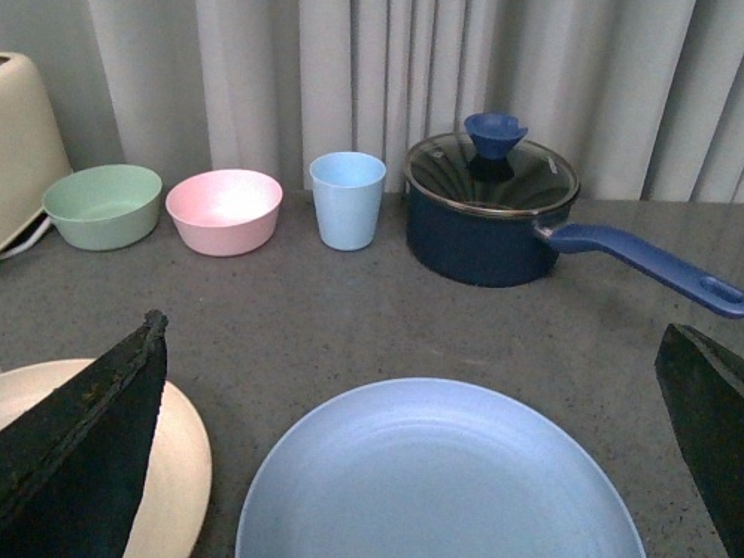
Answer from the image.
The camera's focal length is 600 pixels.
Which item is farther from the fingertips of the robot's gripper, the long handle or the cream plate at (179, 467)? -> the long handle
Getting the blue plate at (442, 476) to the long handle means moving it which way on screen, right or left? -> right
Regarding the picture, is the blue plate at (442, 476) down or up from the long handle? -> down
Does 100 millimeters of forward motion overshoot the blue plate at (442, 476), in terms of where the gripper's fingertips end up? -> no
